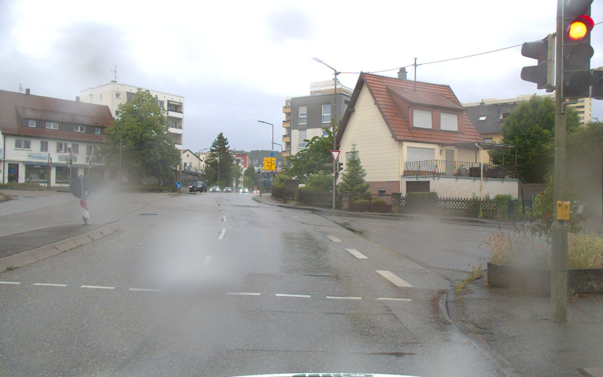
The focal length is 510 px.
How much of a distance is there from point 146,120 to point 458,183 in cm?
5201

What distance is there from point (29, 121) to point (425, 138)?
5926 cm

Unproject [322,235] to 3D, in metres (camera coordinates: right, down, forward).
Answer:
(0.48, 1.42, 15.13)

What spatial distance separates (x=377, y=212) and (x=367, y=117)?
9.94 meters

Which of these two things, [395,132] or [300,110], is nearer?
[395,132]

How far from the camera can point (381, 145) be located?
113 ft

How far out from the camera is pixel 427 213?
27674 mm

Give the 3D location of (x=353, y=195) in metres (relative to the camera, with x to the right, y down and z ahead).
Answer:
(2.98, 0.63, 31.82)

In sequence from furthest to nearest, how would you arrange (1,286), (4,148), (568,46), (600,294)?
(4,148) > (1,286) > (600,294) > (568,46)

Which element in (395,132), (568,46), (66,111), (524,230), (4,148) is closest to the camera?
(568,46)

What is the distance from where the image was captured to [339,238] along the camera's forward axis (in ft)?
48.1

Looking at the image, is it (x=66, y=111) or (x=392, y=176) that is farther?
(x=66, y=111)

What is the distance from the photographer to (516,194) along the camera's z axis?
3339 centimetres

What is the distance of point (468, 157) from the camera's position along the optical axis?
35.9m

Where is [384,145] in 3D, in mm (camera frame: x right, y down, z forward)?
(5260, -2551, 34220)

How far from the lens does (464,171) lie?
34.9m

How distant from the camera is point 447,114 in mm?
35594

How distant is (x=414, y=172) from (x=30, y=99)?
2501 inches

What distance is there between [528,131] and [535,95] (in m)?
3.48

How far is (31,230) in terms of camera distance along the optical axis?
1373cm

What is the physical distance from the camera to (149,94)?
72237mm

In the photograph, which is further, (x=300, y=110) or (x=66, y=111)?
(x=66, y=111)

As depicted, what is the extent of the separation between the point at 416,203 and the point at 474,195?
495cm
